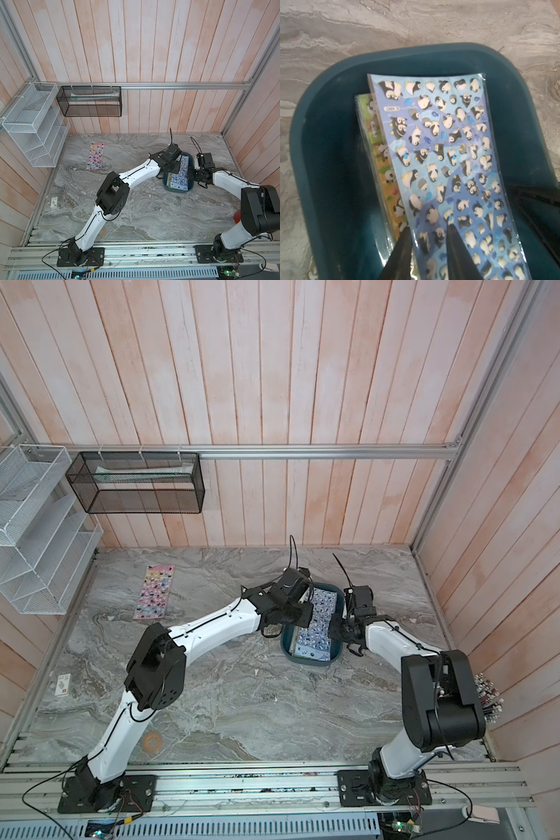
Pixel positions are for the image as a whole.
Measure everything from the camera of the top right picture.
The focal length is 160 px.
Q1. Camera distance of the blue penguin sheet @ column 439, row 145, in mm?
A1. 120 mm

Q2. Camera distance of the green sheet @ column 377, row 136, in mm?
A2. 116 mm

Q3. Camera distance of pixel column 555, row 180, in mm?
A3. 114 mm

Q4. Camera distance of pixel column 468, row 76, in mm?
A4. 129 mm

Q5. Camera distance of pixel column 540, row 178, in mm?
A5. 120 mm

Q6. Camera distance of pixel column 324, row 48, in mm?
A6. 192 mm

